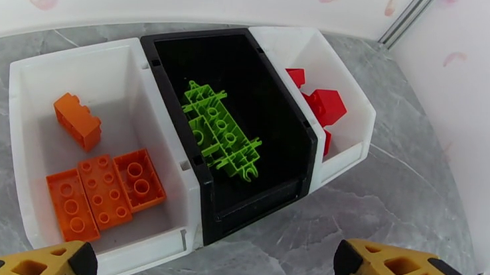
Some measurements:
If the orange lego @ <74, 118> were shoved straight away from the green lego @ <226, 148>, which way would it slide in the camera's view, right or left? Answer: left
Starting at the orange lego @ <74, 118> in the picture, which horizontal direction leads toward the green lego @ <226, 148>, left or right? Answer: right
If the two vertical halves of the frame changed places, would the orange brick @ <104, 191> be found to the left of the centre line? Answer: no
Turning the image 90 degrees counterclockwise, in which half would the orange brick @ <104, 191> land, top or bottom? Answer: bottom
